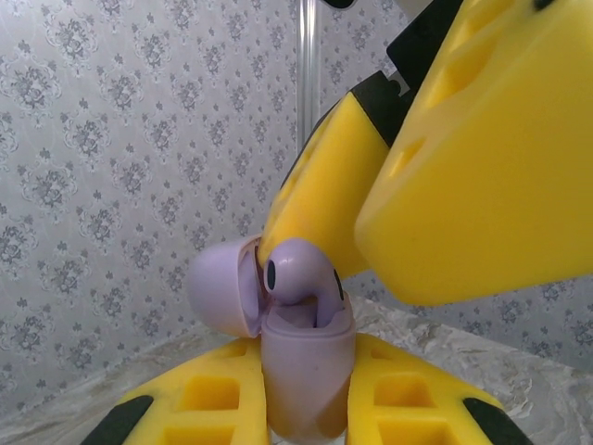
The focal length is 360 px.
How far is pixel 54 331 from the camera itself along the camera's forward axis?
523 mm

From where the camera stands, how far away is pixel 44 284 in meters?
0.503

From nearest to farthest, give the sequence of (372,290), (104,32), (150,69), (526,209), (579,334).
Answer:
(526,209) → (104,32) → (150,69) → (579,334) → (372,290)

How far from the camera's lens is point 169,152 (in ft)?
2.051

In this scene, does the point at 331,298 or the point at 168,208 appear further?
the point at 168,208

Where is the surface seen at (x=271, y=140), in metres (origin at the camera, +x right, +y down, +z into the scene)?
(-0.051, -0.186, 0.823)

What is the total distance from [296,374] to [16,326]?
57.0 cm

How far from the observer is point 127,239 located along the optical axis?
59.1 cm

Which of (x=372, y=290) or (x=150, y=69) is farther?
(x=372, y=290)

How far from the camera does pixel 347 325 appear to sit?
74 millimetres

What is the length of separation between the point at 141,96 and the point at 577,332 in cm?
83.9

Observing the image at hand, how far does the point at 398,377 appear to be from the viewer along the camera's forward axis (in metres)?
0.073

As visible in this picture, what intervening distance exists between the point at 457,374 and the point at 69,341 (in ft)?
1.965

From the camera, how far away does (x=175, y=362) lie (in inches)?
23.51

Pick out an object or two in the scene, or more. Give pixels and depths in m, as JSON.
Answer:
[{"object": "lavender earbud", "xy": [296, 273], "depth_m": 0.076}, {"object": "lavender charging case", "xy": [306, 370], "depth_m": 0.070}]

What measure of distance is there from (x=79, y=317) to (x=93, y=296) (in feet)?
0.117

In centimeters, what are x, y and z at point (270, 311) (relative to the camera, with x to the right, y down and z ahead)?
(-0.5, 1.9, 7.9)

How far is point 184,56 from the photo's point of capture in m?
0.618
